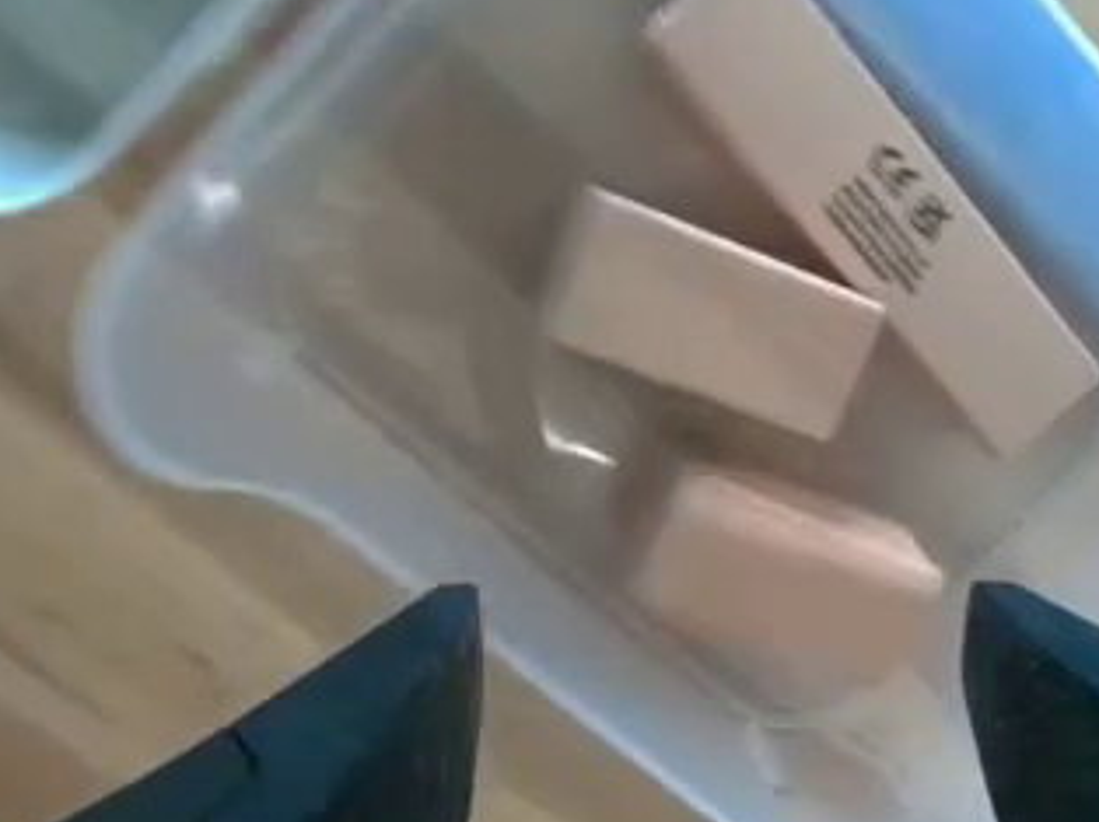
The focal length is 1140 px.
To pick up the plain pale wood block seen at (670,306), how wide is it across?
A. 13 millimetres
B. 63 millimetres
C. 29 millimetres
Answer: C
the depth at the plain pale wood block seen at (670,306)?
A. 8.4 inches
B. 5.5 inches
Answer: A
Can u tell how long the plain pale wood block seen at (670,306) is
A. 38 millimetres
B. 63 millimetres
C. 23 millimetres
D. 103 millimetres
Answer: B
